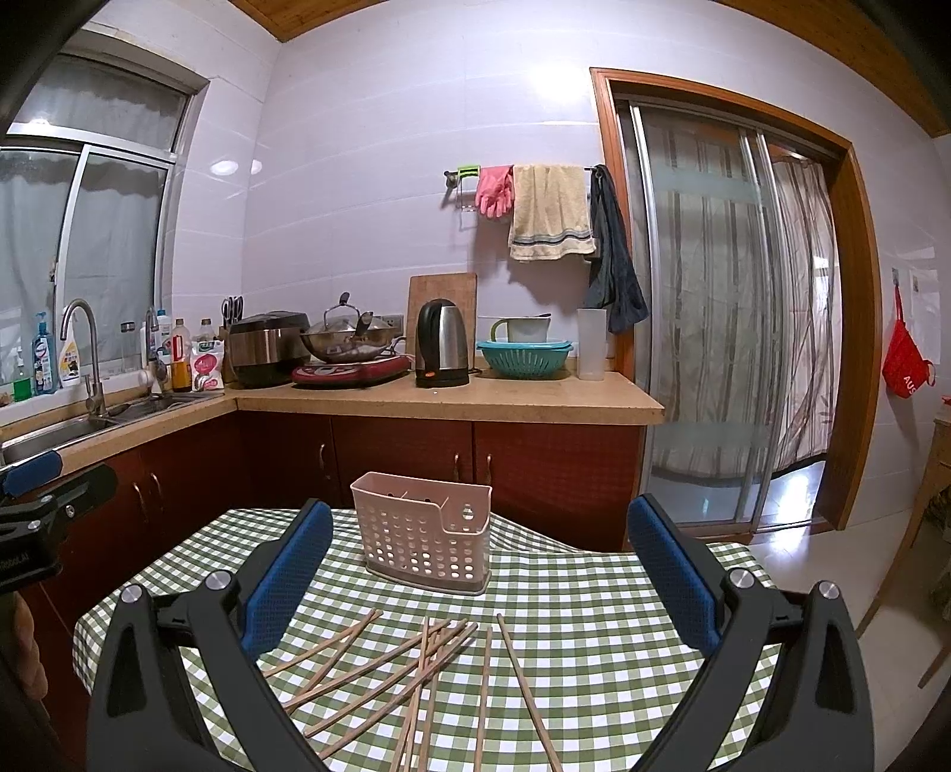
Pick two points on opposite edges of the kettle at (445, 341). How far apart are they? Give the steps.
Real size ≈ 13.9 cm
Opposite edges: (415, 343), (467, 341)
Size in the image = √((467 − 415)² + (343 − 341)²) = 52 px
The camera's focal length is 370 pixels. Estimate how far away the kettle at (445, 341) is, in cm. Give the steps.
Distance = focal length × real size ÷ size in the image = 370 × 13.9 ÷ 52 = 98.9 cm
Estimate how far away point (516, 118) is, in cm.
111.5
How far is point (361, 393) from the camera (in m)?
0.893
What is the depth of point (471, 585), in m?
0.446
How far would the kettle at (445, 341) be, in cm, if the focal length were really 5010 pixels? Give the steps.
Distance = focal length × real size ÷ size in the image = 5010 × 13.9 ÷ 52 = 1339.2 cm
